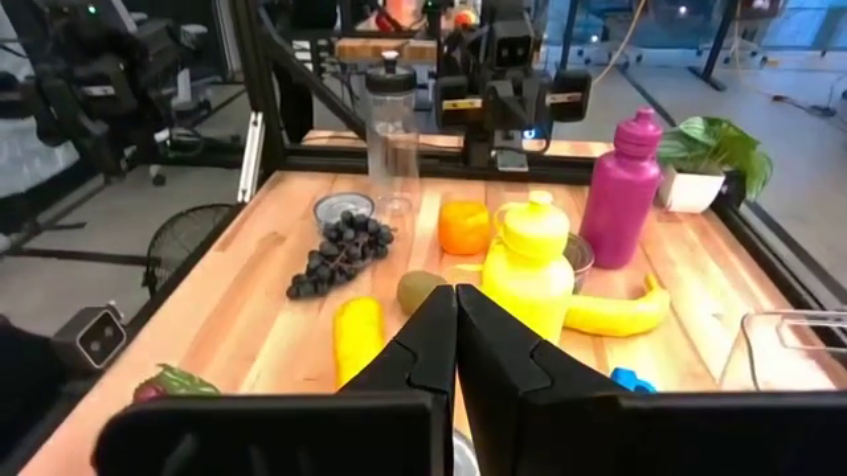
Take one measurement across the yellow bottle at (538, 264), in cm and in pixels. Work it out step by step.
Physical span ≈ 6.8 cm
Opposite edges: (487, 253), (572, 272)
Apparent span = sqrt((572 - 487)^2 + (272 - 253)^2) = 87 px
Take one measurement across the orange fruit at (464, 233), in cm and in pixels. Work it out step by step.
Physical span ≈ 6.9 cm
Opposite edges: (464, 201), (464, 254)
Apparent span = 254 - 201 = 53 px
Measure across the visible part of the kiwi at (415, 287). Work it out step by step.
Physical span ≈ 4.6 cm
Opposite edges: (400, 302), (431, 273)
Apparent span = sqrt((431 - 400)^2 + (302 - 273)^2) = 42 px
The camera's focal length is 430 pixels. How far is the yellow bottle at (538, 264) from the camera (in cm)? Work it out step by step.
Distance from the camera = focal length * physical span / apparent span = 430 * 6.8 / 87 = 33.6 cm
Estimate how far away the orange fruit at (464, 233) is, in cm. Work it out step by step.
Distance from the camera = focal length * physical span / apparent span = 430 * 6.9 / 53 = 56.0 cm
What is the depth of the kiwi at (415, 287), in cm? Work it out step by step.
Distance from the camera = focal length * physical span / apparent span = 430 * 4.6 / 42 = 47.1 cm
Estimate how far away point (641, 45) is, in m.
4.55
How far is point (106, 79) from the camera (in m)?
0.58
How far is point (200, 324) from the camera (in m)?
0.47
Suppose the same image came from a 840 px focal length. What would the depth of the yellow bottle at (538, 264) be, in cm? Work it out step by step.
Distance from the camera = focal length * physical span / apparent span = 840 * 6.8 / 87 = 65.7 cm
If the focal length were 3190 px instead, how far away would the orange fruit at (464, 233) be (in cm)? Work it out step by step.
Distance from the camera = focal length * physical span / apparent span = 3190 * 6.9 / 53 = 415.3 cm
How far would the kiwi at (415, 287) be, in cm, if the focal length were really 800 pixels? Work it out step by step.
Distance from the camera = focal length * physical span / apparent span = 800 * 4.6 / 42 = 87.6 cm
